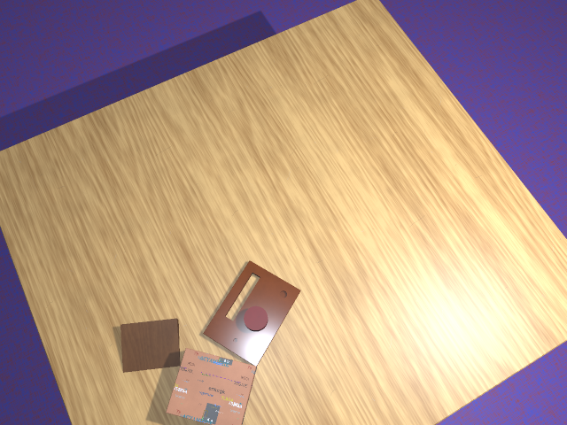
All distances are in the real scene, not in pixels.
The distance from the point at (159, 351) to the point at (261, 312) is 20 cm.
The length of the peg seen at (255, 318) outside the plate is 2 cm.
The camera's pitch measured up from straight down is 21°.
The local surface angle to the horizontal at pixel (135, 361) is 12°.
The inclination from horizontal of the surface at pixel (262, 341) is 0°.
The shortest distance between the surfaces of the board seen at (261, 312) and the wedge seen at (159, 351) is 5 cm.
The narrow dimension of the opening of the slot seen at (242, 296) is 2 cm.
